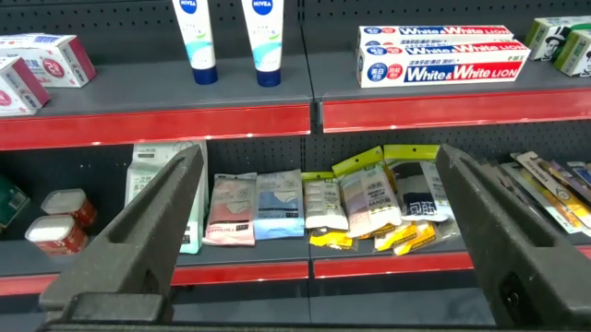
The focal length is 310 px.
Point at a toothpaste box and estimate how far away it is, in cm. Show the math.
Location: (475, 63)
Edges: (357, 67), (524, 60)
Span in pixels = √((524 − 357)² + (67 − 60)²) = 167 px
Real span ≈ 21.9 cm
Depth = focal length × real span ÷ span in pixels = 310 × 21.9 ÷ 167 = 40.7 cm
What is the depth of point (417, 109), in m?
0.405
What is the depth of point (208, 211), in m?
0.791
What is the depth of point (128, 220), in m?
0.086
